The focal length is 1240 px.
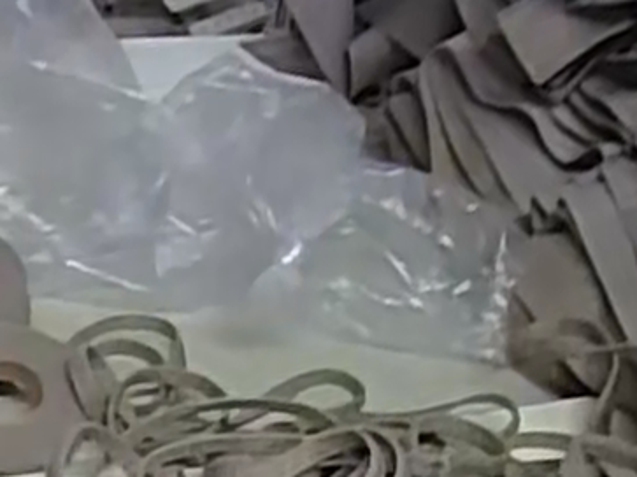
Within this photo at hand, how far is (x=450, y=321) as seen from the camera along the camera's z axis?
0.79 m

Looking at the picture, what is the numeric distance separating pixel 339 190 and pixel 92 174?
0.563 ft

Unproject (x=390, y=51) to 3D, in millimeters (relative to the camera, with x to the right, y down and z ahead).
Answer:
(56, -155, 1078)

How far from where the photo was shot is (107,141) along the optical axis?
832 millimetres

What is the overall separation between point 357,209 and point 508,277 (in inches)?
3.88

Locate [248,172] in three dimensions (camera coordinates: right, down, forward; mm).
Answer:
(-44, -40, 769)

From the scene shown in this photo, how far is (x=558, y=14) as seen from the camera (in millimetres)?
876

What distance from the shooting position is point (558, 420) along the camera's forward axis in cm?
73.5

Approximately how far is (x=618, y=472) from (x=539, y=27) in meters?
0.35

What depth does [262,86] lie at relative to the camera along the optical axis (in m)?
0.81

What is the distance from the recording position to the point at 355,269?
0.81 m

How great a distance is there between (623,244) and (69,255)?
0.33 meters

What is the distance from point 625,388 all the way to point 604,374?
20 mm

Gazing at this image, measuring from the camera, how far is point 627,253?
30.06 inches

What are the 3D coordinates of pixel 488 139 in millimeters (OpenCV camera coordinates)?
(117, -69, 922)

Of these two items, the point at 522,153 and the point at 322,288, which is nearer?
the point at 322,288

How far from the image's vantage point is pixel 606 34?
2.883 feet

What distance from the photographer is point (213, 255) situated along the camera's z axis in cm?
78.0

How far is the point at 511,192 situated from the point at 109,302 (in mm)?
310
